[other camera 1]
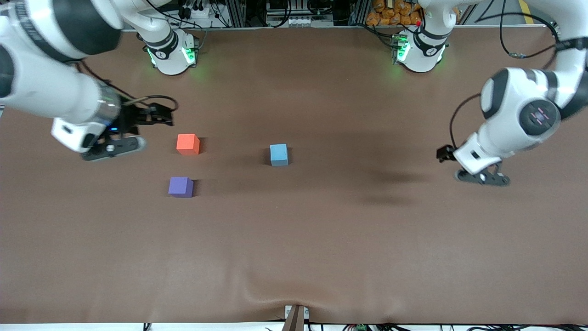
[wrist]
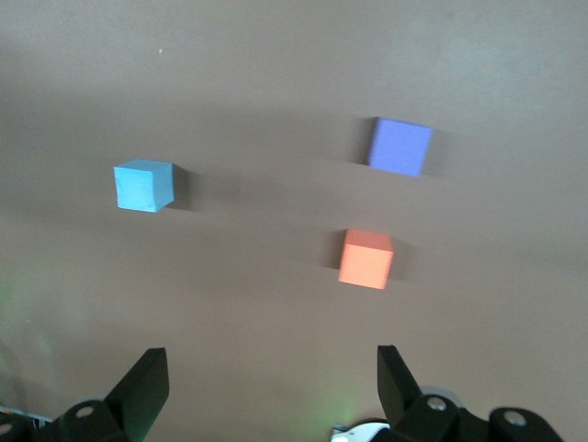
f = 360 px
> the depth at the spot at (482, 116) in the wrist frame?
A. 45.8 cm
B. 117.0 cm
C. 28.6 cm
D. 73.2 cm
A
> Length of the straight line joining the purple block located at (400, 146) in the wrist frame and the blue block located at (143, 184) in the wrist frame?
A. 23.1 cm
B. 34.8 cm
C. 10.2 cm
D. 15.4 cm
B
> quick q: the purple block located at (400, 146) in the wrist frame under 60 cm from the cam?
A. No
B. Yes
B
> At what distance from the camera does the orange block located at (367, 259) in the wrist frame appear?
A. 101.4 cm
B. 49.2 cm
B
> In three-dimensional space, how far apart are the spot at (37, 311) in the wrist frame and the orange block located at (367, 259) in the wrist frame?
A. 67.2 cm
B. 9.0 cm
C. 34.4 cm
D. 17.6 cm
A
